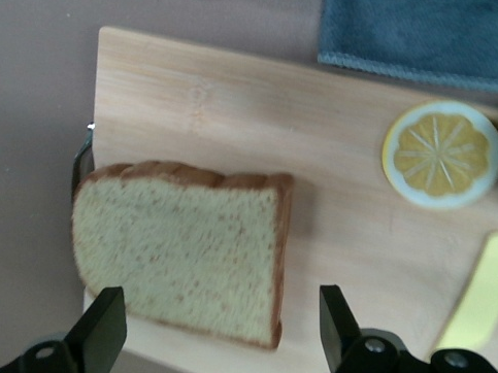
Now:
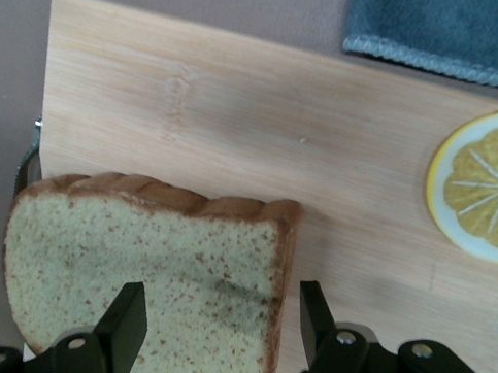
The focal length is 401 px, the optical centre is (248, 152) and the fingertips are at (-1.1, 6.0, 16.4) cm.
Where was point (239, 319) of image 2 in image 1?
[253, 261]
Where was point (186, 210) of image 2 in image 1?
[210, 184]
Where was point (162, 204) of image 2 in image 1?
[192, 180]
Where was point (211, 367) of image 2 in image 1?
[234, 299]
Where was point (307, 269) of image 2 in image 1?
[300, 222]
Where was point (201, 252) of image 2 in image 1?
[223, 214]
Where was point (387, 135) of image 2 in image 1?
[352, 122]
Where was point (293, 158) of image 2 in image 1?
[286, 142]
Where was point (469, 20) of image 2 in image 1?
[406, 37]
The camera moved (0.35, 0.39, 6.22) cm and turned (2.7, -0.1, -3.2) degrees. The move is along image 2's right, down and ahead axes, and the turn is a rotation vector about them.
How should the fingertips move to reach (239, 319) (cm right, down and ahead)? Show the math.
Same point in image 1: (253, 261)
Lens distortion: small
Corrected for the turn = (253, 261) rotated by (-2.7, 0.1, 3.2) degrees = (247, 282)
Disparity in y = 282 − 319 = -37 px
Pixels from centre = 282 − 152 = 130 px
Depth = (focal length × move down − pixels from centre × move ahead) ÷ disparity = (401 × 0.39 − 130 × 6.22) ÷ (-37) = (156.39 − 808.6) ÷ (-37) = -652.21 ÷ (-37) = 17.6 cm
Right of the camera = (x − centre x) × depth ÷ focal length = (239 − 248) × 17.6 ÷ 401 = -0.4 cm
Down from the camera = (y − centre y) × depth ÷ focal length = (319 − 152) × 17.6 ÷ 401 = 7.3 cm
From the fingertips = (right, down, depth) − fingertips = (-0.4, 7.3, 17.6) − (-1.1, 6.0, 16.4) = (0.7, 1.3, 1.2) cm
Between the fingers? maybe
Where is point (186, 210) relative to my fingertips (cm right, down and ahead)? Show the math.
Same point in image 1: (210, 184)
Lens distortion: small
Corrected for the turn = (210, 184) rotated by (-2.7, 0.1, 3.2) degrees = (208, 201)
Disparity in x = 208 − 186 = 22 px
Pixels from centre = 208 − 248 = -40 px
Depth = (focal length × move right − pixels from centre × move ahead) ÷ disparity = (401 × 0.35 − (-40) × 6.22) ÷ 22 = (140.35 − (-248.8)) ÷ 22 = 389.15 ÷ 22 = 17.7 cm
Right of the camera = (x − centre x) × depth ÷ focal length = (186 − 248) × 17.7 ÷ 401 = -2.7 cm
Down from the camera = (y − centre y) × depth ÷ focal length = (210 − 152) × 17.7 ÷ 401 = 2.6 cm
From the fingertips = (right, down, depth) − fingertips = (-2.7, 2.6, 17.7) − (-1.1, 6.0, 16.4) = (-1.6, -3.4, 1.3) cm
Between the fingers? no
